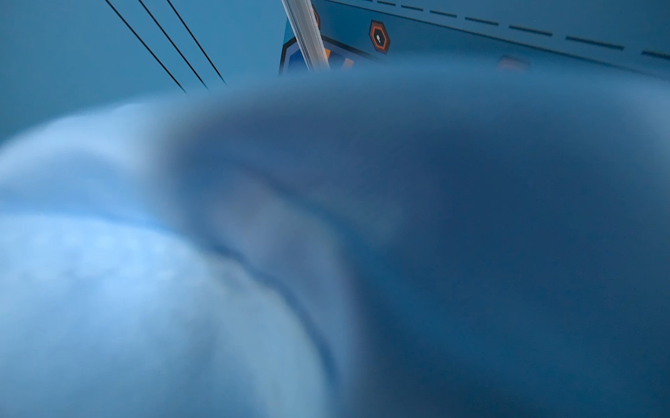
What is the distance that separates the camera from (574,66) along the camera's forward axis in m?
0.185

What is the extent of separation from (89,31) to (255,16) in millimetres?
260

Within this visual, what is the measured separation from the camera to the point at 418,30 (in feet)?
0.941

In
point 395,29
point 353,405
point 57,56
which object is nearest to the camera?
point 353,405

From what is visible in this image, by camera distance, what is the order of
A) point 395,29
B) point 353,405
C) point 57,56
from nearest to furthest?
point 353,405
point 395,29
point 57,56

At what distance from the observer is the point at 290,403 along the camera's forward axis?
63 mm

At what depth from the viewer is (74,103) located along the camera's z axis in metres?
0.388

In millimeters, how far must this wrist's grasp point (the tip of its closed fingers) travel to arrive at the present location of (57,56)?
540

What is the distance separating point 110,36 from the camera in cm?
36.7

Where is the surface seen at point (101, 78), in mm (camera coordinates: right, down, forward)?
(-374, -192, 389)

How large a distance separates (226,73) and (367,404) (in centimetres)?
55.9

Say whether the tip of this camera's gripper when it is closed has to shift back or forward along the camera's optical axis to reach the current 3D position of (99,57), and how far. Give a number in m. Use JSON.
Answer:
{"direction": "forward", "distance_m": 0.280}

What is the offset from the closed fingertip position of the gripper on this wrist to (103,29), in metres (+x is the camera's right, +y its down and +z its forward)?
(-0.343, -0.299, 0.265)

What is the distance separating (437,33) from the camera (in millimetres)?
268

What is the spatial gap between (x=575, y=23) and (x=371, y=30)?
249mm

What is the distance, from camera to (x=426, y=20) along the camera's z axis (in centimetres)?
27.0

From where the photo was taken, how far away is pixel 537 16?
187 millimetres

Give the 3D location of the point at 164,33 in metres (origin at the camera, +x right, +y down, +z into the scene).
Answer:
(-0.275, -0.268, 0.397)

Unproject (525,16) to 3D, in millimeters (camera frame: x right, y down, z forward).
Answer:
(163, -143, 193)

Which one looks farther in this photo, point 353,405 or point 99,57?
point 99,57

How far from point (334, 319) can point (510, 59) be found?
27.8cm

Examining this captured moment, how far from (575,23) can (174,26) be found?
52.3 centimetres

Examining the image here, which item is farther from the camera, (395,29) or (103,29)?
(103,29)

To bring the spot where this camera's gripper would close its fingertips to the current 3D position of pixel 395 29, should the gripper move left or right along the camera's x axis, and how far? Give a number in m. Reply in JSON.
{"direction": "right", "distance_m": 0.093}

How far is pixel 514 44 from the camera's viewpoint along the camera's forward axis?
211 mm
